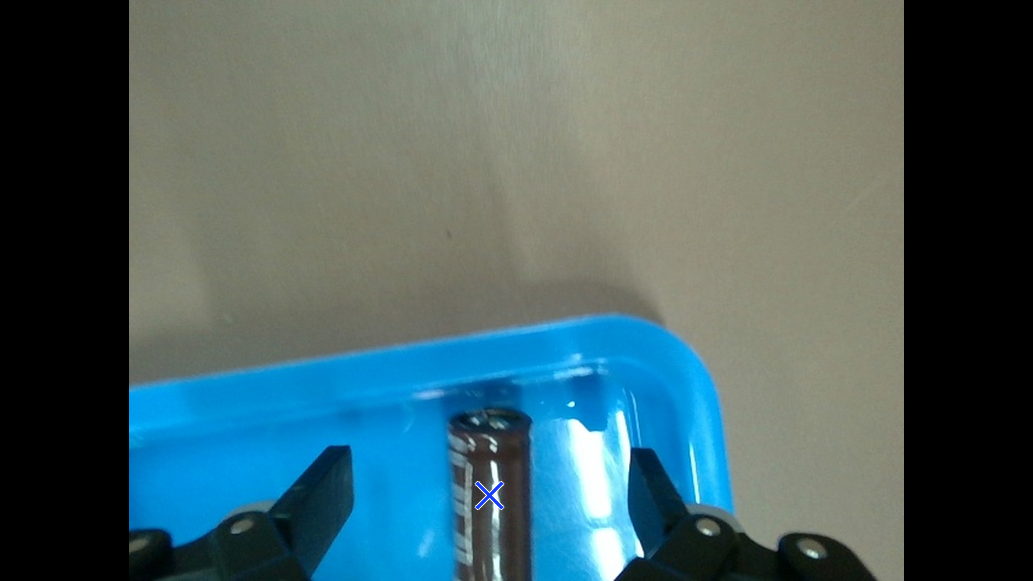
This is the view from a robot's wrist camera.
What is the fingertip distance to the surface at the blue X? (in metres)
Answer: 0.012
